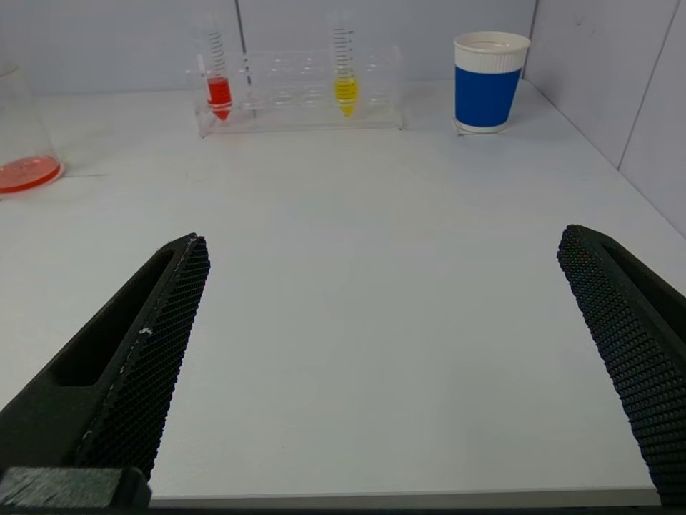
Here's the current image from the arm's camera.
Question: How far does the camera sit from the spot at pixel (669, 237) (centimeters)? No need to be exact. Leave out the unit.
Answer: 35

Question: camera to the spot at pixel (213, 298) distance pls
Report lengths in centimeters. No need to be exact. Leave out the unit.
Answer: 32

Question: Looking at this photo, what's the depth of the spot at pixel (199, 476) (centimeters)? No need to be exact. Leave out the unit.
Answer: 22

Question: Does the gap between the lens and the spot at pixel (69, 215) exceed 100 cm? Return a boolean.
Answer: false

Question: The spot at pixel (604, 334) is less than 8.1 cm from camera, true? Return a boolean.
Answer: false

